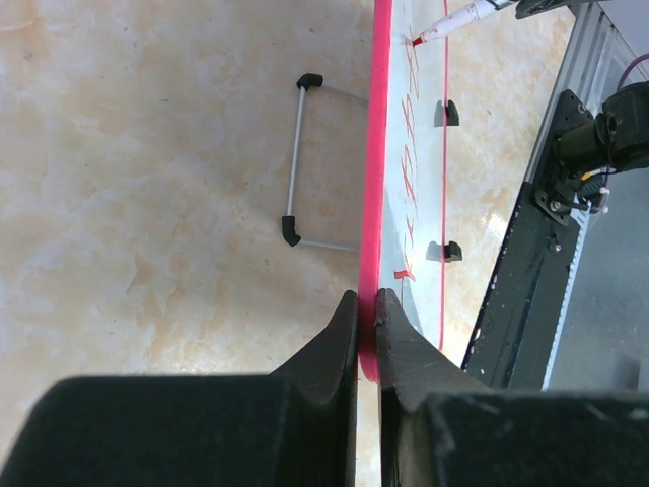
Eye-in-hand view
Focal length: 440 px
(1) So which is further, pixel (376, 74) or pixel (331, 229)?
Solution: pixel (331, 229)
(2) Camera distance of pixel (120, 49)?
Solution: 33.3 cm
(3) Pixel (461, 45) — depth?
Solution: 50.5 cm
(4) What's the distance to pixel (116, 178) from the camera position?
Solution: 32.0 cm
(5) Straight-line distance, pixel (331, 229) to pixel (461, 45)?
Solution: 29.6 cm
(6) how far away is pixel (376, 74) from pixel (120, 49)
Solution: 25.5 cm
